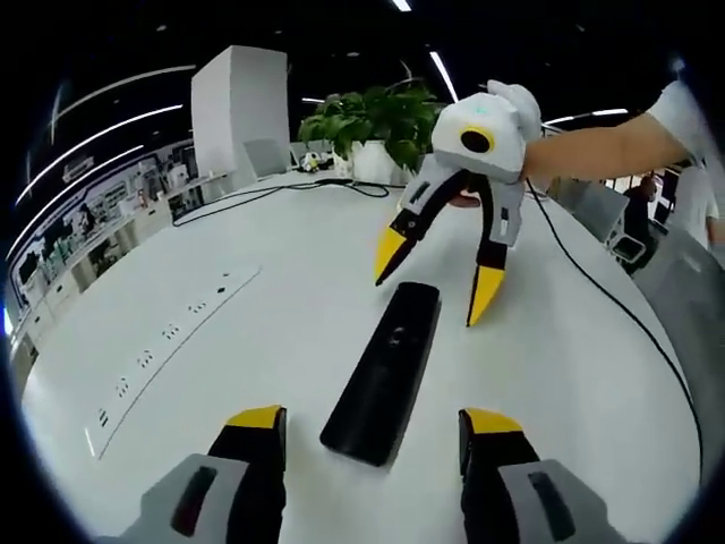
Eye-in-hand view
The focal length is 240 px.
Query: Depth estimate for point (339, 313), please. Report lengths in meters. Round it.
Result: Approx. 0.21 meters
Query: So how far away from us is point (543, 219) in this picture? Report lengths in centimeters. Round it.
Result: Approx. 45 centimeters
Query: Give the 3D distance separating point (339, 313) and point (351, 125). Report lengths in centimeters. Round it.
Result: Approx. 45 centimeters
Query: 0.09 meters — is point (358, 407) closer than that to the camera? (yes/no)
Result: No
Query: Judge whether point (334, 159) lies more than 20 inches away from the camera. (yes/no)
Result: Yes
